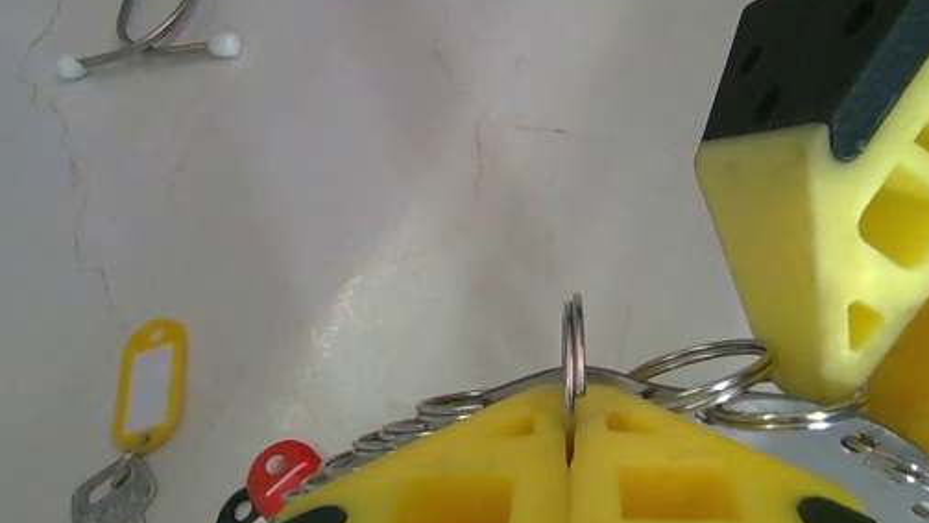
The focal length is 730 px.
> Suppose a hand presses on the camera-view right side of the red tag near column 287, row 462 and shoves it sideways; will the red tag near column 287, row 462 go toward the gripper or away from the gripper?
away from the gripper
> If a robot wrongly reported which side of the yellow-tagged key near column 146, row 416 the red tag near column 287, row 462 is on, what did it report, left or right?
left
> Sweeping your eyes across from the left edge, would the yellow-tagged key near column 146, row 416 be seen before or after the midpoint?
before
